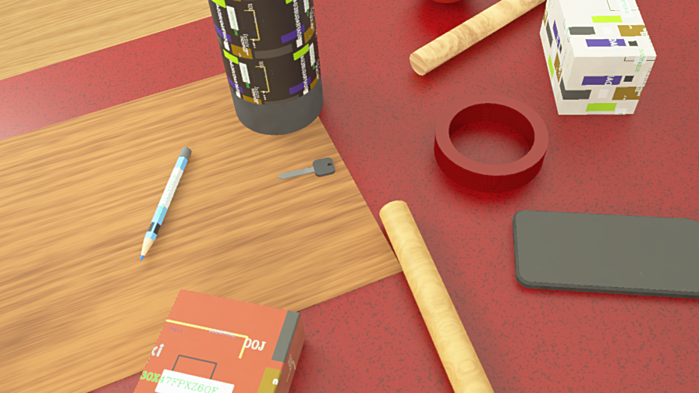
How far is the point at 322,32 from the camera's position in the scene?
2.394 feet

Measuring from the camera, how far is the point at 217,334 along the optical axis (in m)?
0.463

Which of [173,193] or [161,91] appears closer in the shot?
[173,193]

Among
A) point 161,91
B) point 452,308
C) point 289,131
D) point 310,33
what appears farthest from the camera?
point 161,91

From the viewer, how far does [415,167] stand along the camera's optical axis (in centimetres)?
60.3

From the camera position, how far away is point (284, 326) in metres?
0.464

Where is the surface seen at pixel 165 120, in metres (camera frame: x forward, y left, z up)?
(0.654, 0.181, 0.075)

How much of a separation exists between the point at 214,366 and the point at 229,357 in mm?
11

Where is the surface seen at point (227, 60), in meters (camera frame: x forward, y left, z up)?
(0.583, 0.107, 0.119)

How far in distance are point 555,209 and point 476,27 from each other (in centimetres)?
22.4

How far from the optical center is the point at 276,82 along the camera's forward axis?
0.583 m

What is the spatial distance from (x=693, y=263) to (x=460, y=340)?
0.202 metres

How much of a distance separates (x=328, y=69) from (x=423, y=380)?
1.141ft

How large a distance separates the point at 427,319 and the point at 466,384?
0.189 ft

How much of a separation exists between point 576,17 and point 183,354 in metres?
0.450

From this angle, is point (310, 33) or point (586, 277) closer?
point (586, 277)

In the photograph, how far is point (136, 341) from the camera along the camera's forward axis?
0.506 m

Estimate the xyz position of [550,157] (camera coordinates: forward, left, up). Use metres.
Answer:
(0.603, -0.182, 0.035)

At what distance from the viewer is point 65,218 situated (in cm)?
58.3

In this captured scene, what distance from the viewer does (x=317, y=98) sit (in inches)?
24.88

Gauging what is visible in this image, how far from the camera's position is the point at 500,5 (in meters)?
0.703

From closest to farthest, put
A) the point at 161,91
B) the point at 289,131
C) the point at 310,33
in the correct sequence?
the point at 310,33
the point at 289,131
the point at 161,91

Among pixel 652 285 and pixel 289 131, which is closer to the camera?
pixel 652 285
